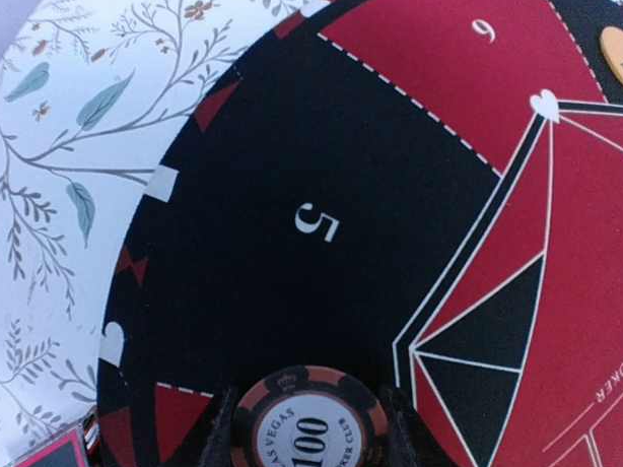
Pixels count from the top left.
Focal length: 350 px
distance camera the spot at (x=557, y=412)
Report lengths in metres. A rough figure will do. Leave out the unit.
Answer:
0.09
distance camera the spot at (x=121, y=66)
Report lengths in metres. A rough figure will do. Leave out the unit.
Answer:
0.12
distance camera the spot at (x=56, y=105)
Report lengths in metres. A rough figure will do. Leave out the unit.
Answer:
0.12
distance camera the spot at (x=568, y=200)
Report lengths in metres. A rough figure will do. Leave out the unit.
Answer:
0.11
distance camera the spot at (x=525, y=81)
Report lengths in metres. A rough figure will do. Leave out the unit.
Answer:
0.12
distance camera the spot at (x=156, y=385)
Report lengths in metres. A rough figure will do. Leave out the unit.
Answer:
0.10
